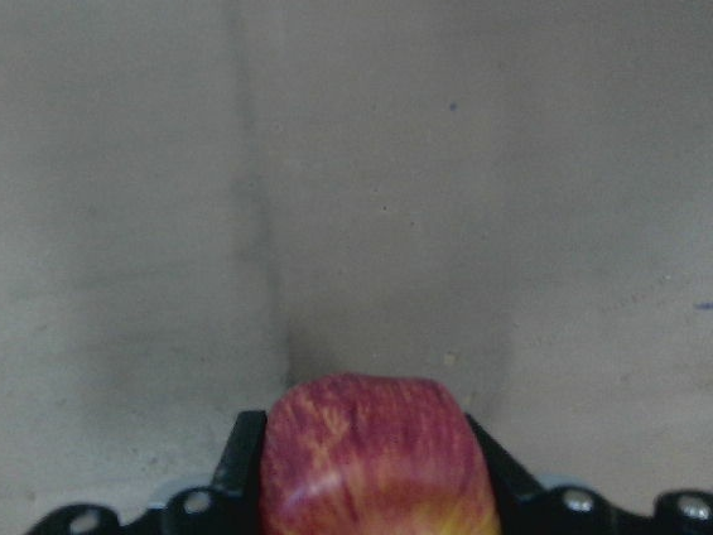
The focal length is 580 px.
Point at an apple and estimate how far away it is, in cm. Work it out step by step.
Location: (369, 456)
Edge pixels: (263, 454), (481, 454)
Apparent size = 481 - 263 = 218 px
Actual size ≈ 4.7 cm
Depth = focal length × actual size / apparent size = 580 × 4.7 / 218 = 12.5 cm
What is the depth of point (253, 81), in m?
0.171
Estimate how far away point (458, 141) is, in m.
0.174
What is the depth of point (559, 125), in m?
0.175
